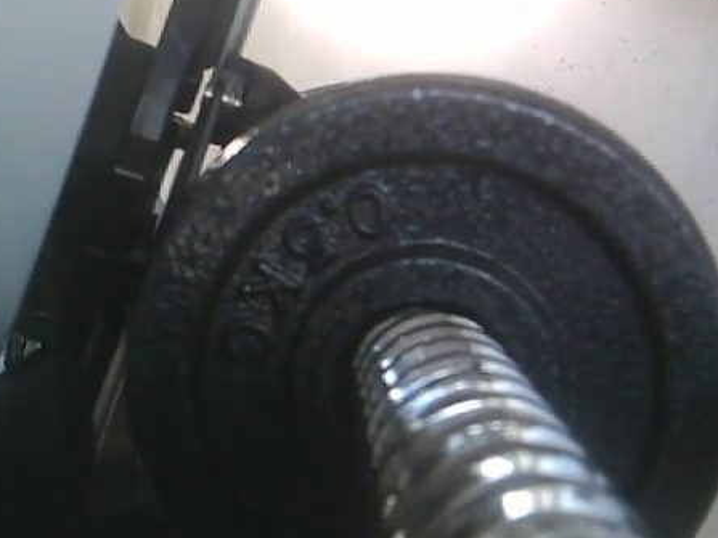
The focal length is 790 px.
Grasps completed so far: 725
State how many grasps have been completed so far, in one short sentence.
So far, 725 grasps have been completed.

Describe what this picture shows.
A close-up of a dark, round weight plate with raised lettering, fitted on a shiny threaded metal bar, with dark objects at the left and a pale surface behind.

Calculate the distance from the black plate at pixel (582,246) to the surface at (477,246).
approx. 1.3 cm

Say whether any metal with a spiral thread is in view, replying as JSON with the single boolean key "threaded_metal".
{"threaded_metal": true}

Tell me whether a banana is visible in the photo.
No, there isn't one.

